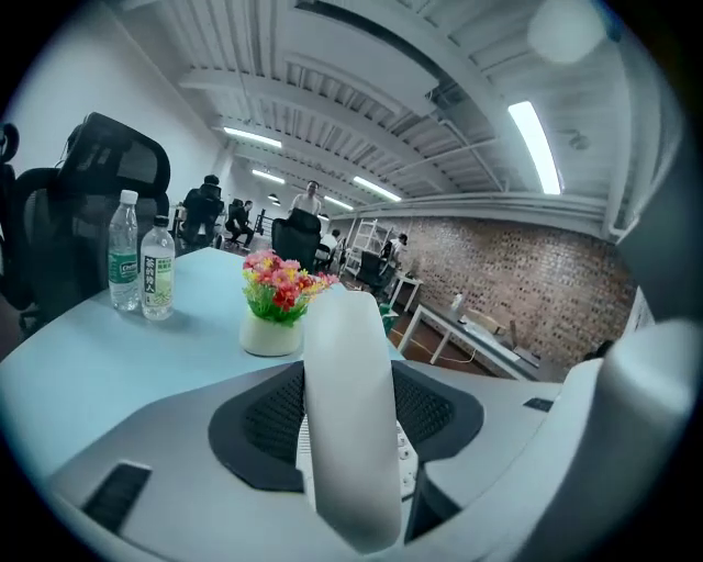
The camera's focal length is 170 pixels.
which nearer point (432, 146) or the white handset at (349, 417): the white handset at (349, 417)
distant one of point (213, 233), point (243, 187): point (243, 187)
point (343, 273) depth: 506 cm
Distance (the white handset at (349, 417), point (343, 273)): 499 cm
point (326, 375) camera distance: 9 cm
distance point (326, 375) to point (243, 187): 607 cm
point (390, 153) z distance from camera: 236 cm
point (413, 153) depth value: 244 cm
